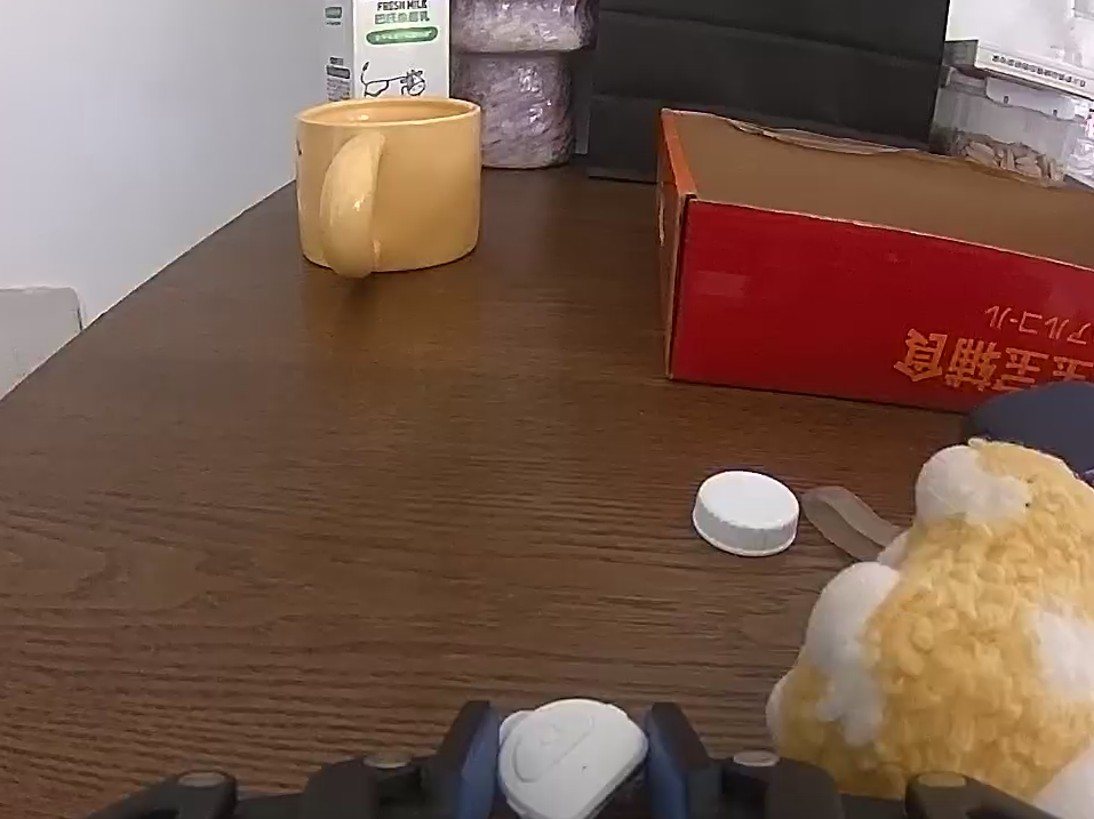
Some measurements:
Going by the picture, should the white cap at pixel (747, 512) be shifted right or left to make it more off-centre?
Right
If the image were displayed upside down on a monitor, which of the white cap at pixel (747, 512) or the yellow mug at pixel (391, 171) would a viewer see further up the screen?
The white cap
When sorting by increasing size, is it an error if the yellow mug at pixel (391, 171) comes later than the white cap at pixel (747, 512)?
No
If a lidar swept both from the same distance, which of the yellow mug at pixel (391, 171) or the white cap at pixel (747, 512) would it hit with fewer beams?
The white cap
In the camera view, does sliding the white cap at pixel (747, 512) away from the yellow mug at pixel (391, 171) mean moving it right or left?
Right
To make the yellow mug at pixel (391, 171) as far from the camera as the white cap at pixel (747, 512), which way would the yellow mug at pixel (391, 171) need to move, away from the camera or toward the camera?
Toward the camera
